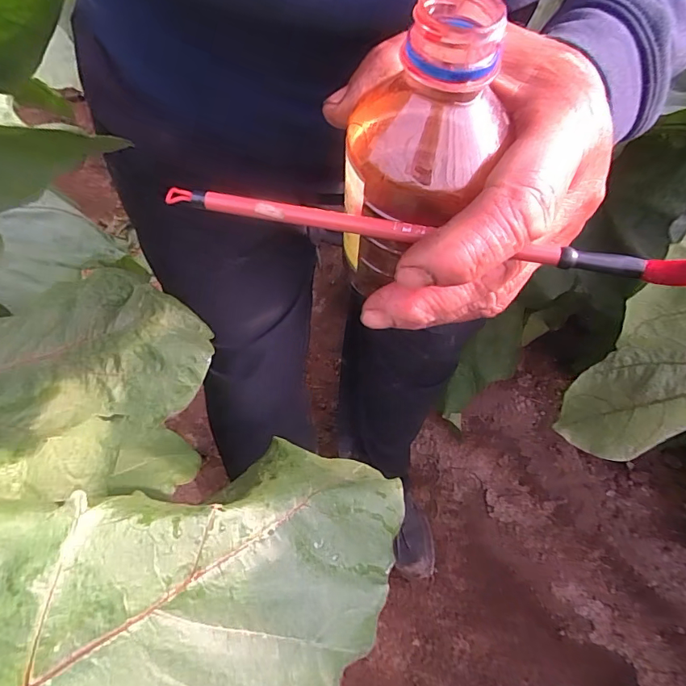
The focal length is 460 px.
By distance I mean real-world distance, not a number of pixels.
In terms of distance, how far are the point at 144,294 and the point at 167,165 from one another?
126 mm

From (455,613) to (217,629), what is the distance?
698mm

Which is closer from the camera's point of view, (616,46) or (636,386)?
(616,46)

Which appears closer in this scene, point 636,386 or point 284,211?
point 284,211

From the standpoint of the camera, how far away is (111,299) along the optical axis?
445 millimetres

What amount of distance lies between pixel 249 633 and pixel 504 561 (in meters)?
0.700

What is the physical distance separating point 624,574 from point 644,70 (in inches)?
31.58

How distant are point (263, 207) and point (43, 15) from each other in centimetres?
38.9

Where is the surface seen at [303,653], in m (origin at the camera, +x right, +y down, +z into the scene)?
(-0.022, 0.176, 0.269)

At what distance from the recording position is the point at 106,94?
1.305 ft

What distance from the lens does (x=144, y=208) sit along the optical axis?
17.02 inches

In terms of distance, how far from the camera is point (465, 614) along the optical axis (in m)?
0.811

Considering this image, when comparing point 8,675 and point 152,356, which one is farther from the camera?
point 152,356

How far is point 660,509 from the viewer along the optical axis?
2.497 ft

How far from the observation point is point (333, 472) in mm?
365

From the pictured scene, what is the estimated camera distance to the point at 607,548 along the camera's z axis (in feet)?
2.496

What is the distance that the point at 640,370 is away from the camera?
387mm

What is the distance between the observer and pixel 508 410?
879 millimetres

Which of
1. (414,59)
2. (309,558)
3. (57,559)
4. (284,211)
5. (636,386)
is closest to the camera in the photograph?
(414,59)

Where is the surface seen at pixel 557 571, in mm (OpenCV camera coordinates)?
(374, 396, 792)

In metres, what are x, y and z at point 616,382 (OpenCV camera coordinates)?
(0.253, 0.036, 0.409)

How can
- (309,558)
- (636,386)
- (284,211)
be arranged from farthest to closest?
(636,386) > (309,558) > (284,211)

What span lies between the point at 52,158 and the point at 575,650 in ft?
3.161
